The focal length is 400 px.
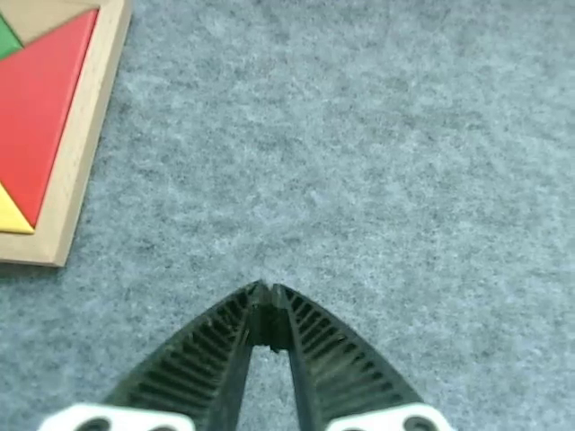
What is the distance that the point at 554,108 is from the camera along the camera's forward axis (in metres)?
0.179

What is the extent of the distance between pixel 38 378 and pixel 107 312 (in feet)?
0.097

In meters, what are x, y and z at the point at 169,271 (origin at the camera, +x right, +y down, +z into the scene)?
(-0.047, 0.021, 0.149)

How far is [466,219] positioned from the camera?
0.527ft

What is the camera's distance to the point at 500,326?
0.486 feet

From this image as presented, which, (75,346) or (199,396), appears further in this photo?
(75,346)

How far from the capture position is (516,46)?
18.8cm

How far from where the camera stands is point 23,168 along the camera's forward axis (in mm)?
148

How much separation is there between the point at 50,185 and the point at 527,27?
0.714 ft

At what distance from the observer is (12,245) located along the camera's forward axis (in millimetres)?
140

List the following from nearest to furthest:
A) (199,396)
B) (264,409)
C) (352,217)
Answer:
1. (199,396)
2. (264,409)
3. (352,217)

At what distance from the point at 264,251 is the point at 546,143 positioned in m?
0.128

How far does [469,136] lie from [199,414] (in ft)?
0.494

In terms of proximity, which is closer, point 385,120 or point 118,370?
point 118,370

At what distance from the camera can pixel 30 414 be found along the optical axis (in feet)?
0.434

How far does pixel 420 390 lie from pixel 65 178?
0.483ft

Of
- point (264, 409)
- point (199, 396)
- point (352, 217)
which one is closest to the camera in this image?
point (199, 396)

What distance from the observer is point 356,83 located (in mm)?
178

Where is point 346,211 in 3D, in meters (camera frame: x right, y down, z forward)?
(0.019, -0.002, 0.159)

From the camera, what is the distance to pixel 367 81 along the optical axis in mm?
179

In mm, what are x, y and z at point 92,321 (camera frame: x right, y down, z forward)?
(-72, 37, 142)

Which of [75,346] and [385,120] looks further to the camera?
[385,120]

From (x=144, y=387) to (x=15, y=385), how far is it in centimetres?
8.7
